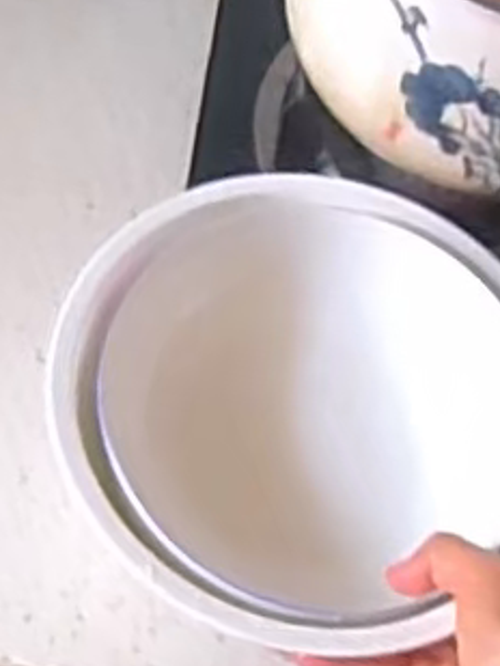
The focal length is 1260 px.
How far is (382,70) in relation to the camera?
1.929 ft

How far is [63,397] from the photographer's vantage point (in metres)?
0.552

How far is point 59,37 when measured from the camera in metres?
0.769

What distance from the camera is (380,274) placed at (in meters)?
0.604

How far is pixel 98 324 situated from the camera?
565 mm

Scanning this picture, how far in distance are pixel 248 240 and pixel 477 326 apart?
4.34 inches

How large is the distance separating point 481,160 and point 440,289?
2.46 inches

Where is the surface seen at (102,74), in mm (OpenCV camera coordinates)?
(-90, -158, 757)

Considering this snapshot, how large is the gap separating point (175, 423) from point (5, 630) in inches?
4.89

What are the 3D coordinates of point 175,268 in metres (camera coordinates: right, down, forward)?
(-0.034, -0.030, 0.582)

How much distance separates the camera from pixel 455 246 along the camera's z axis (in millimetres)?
599

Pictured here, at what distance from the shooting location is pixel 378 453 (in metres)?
0.611

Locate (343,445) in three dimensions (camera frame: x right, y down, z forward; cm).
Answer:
(4.3, 5.2, 61.3)

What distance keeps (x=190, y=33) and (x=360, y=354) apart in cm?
27.3

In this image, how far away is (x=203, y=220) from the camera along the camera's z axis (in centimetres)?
58.7

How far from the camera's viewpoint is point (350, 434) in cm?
61.3
